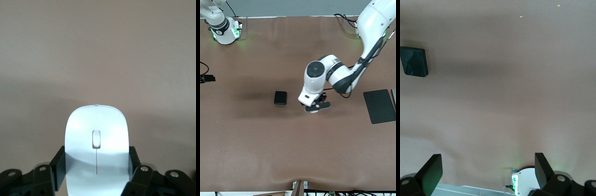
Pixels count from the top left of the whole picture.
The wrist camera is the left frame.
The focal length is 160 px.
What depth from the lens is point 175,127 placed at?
0.252 meters

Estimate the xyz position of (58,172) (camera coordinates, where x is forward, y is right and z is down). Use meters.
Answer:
(0.126, -0.031, 0.058)

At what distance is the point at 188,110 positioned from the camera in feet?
0.815

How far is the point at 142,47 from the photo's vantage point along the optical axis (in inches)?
9.77

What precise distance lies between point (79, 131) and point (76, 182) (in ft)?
0.153

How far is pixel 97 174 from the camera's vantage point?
0.457 feet

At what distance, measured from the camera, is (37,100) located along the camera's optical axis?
0.265 m

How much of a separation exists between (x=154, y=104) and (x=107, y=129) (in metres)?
0.142

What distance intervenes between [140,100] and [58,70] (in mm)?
140

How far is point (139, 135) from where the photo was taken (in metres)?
0.257

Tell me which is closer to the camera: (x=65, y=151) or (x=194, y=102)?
(x=65, y=151)

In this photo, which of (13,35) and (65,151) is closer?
(65,151)

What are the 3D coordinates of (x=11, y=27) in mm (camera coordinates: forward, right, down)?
(261, -138, -113)

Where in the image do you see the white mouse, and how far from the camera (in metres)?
[96, 139], 0.138 metres

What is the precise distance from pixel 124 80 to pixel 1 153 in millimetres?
240

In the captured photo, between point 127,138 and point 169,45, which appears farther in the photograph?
point 169,45

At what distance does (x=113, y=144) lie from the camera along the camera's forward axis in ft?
0.452

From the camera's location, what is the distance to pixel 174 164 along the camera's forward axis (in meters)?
0.255
